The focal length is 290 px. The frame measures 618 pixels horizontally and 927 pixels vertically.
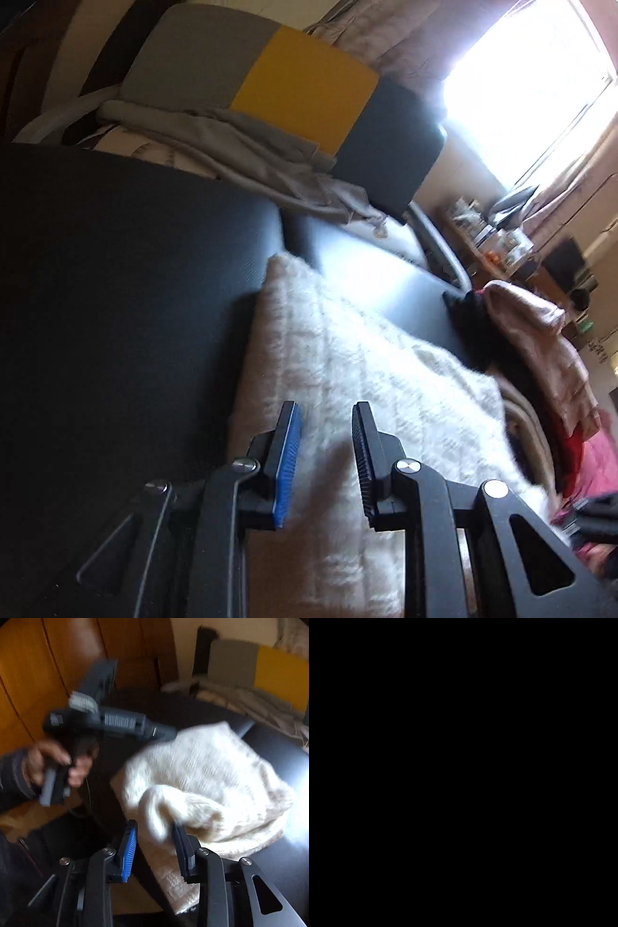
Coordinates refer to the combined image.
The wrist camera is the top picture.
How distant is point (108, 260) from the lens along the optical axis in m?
0.21

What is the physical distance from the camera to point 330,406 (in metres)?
0.14

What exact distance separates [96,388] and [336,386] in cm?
15.3

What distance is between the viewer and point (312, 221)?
46.0 cm

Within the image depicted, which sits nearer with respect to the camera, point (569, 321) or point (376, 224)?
point (376, 224)

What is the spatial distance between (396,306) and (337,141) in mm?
692

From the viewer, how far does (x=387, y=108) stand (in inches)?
31.65

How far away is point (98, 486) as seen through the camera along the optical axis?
0.11 m

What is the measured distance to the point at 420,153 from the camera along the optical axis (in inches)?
36.73

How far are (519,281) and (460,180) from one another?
31.80 inches

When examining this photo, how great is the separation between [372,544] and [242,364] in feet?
0.54

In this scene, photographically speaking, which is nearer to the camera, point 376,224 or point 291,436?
point 291,436

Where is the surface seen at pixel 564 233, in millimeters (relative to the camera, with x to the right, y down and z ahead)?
(1942, -640, 1554)

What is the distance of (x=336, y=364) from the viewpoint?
16.4 centimetres

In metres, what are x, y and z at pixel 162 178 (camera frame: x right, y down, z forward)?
(-0.202, -0.181, 0.336)

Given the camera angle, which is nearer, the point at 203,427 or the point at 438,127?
the point at 203,427

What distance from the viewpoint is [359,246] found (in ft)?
1.60

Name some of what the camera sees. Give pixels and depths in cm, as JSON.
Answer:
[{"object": "black table", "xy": [95, 295], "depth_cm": 18.7}, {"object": "white fluffy knit garment", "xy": [357, 361], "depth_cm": 17.0}, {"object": "chair", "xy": [304, 85], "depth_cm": 70.6}, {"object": "beige garment", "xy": [261, 143], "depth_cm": 71.0}]
